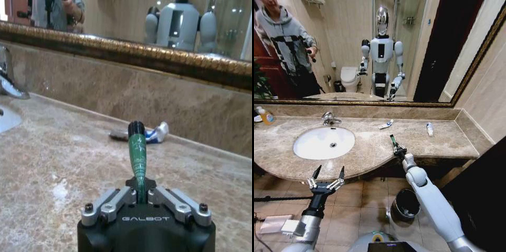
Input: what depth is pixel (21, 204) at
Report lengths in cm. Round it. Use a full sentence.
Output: Pixel (21, 204) has a depth from the camera of 20 centimeters.
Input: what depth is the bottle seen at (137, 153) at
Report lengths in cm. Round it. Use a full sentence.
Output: The bottle seen at (137, 153) has a depth from the camera of 22 centimeters.
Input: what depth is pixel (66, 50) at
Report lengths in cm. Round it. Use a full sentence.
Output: Pixel (66, 50) has a depth from the camera of 58 centimeters.
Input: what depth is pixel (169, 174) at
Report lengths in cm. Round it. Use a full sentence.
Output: Pixel (169, 174) has a depth from the camera of 31 centimeters.
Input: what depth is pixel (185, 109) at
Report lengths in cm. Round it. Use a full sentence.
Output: Pixel (185, 109) has a depth from the camera of 47 centimeters.
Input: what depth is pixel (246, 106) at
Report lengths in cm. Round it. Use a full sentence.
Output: Pixel (246, 106) has a depth from the camera of 42 centimeters.
